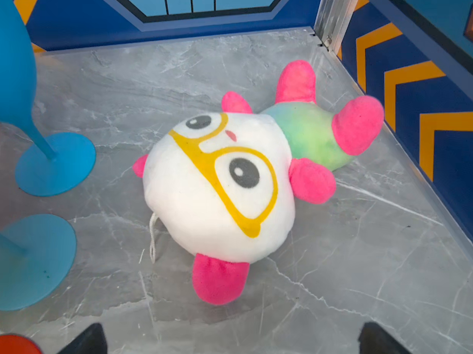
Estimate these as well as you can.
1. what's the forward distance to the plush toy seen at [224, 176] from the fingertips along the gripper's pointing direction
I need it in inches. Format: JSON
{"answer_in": 3.5}
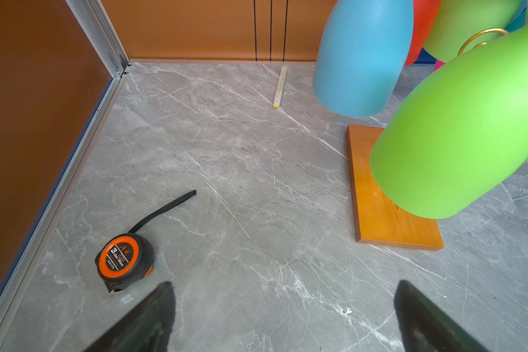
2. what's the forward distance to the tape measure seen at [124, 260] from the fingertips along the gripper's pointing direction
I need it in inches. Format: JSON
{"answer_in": 5.3}
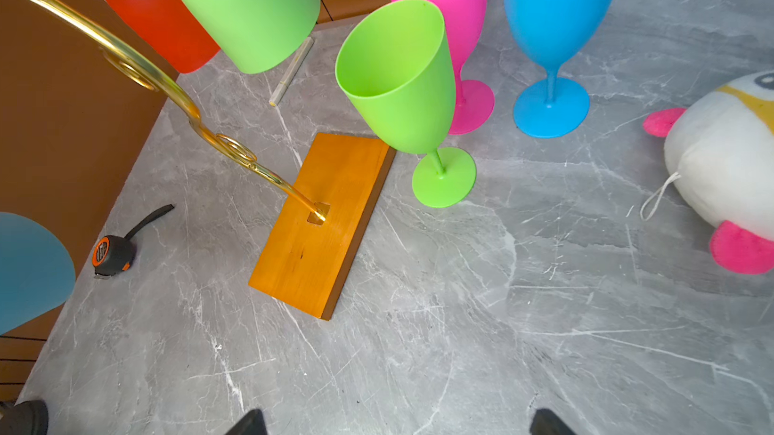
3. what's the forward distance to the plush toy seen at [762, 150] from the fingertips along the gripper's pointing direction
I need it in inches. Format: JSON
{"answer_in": 5.4}
